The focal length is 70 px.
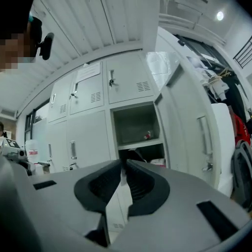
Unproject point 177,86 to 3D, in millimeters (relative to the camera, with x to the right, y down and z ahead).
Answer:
(162, -124, 188)

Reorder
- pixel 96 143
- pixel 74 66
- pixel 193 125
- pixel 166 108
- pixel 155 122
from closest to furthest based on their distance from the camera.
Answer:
pixel 193 125 → pixel 166 108 → pixel 96 143 → pixel 155 122 → pixel 74 66

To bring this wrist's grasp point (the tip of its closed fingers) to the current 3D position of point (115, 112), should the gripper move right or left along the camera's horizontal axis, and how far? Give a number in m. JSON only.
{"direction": "left", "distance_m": 0.053}

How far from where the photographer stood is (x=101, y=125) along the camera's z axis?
0.389m

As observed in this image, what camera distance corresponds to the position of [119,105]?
396mm

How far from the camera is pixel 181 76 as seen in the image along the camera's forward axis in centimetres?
16.3

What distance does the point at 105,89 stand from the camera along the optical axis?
1.394ft

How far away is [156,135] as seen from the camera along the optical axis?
0.597 meters

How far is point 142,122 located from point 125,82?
37.4cm

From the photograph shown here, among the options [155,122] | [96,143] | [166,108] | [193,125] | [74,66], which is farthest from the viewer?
[74,66]

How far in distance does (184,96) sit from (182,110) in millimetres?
45

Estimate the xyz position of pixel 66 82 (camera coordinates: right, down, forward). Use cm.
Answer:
(-53.2, -39.3, 50.2)

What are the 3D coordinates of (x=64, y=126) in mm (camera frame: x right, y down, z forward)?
(-423, 3, 426)

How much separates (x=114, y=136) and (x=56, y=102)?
601mm

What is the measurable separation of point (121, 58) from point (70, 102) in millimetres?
514

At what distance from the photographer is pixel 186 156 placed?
7.89 inches

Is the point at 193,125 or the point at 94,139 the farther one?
the point at 94,139

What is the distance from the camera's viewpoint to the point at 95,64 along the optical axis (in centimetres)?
48.4

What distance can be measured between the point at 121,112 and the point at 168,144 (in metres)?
0.325

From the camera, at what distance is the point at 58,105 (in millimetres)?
472

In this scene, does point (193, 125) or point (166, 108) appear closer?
point (193, 125)

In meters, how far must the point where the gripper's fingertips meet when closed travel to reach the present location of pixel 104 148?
0.285

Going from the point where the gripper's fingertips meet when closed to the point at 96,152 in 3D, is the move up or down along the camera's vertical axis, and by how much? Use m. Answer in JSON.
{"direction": "down", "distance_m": 0.089}

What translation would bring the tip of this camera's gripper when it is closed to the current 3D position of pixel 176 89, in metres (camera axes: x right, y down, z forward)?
(0.173, -0.170, 0.093)

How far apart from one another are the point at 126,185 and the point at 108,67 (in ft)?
2.507

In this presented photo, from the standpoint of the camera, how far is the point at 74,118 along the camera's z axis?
1.385 ft

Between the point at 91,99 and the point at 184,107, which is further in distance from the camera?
the point at 91,99
